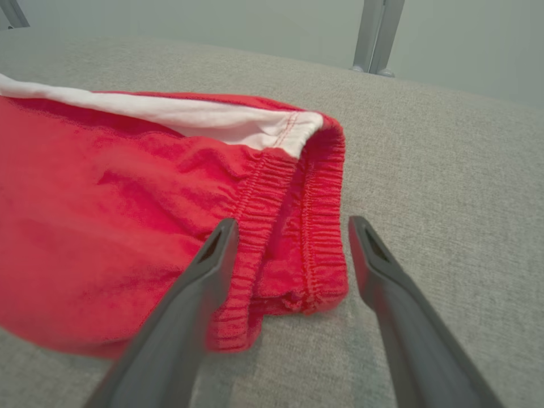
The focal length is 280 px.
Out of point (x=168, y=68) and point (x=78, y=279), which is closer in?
point (x=78, y=279)

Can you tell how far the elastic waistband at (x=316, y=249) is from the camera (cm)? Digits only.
12.8

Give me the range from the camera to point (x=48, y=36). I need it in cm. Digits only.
36.9

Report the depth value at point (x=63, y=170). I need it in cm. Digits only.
17.4

